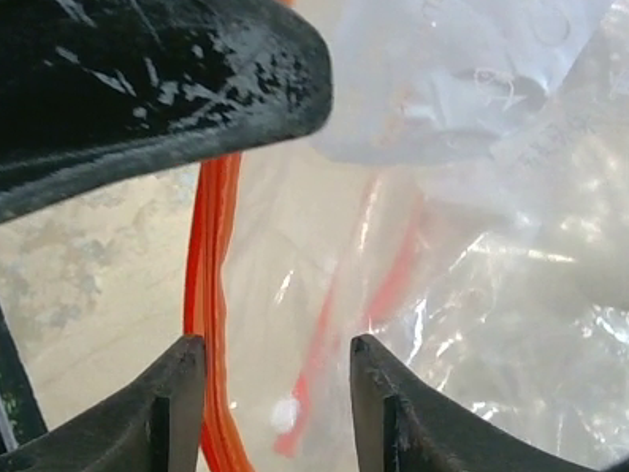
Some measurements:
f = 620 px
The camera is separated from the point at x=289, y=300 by 29.8cm.
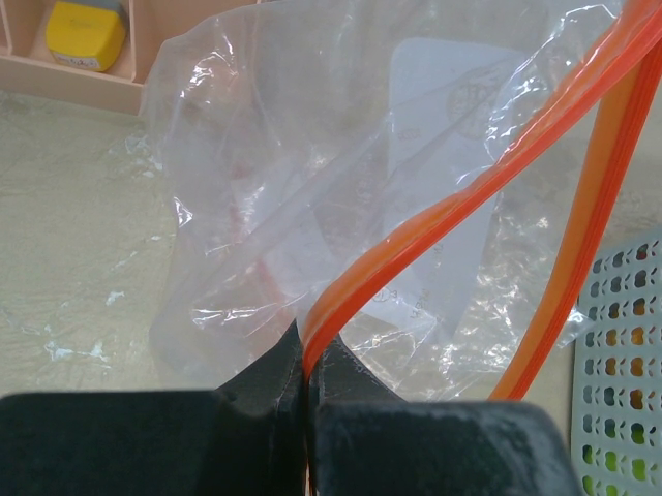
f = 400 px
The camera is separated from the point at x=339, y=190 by 33.8cm.
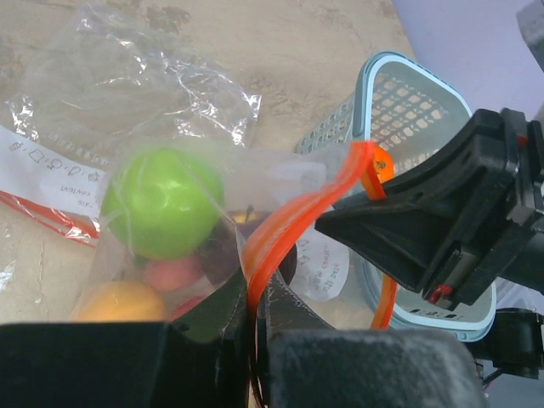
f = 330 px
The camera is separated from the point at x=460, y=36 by 67.4cm.
